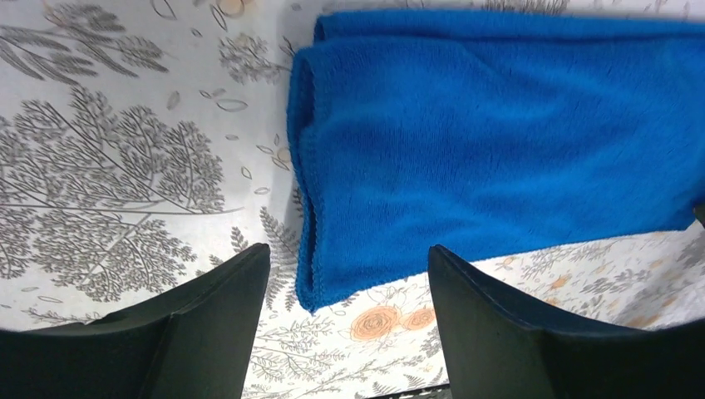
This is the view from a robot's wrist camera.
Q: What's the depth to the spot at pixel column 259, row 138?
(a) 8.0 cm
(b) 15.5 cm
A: (b)
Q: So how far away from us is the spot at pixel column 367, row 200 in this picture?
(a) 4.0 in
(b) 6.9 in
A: (b)
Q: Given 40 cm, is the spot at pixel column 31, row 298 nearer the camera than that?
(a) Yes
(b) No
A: (a)
